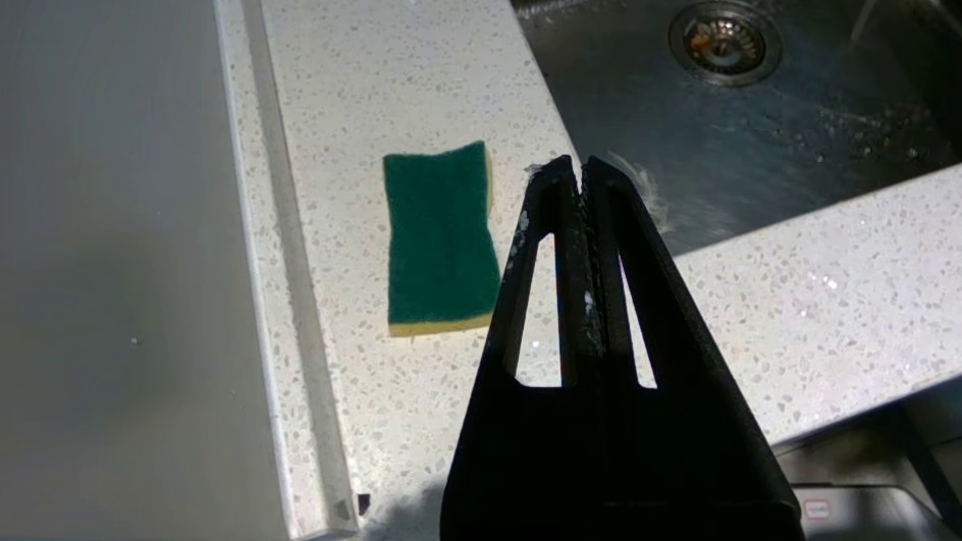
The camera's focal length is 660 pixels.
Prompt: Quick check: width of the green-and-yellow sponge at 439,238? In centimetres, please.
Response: Roughly 5.3 cm.

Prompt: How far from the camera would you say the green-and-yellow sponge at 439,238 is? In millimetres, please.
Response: Roughly 340 mm.

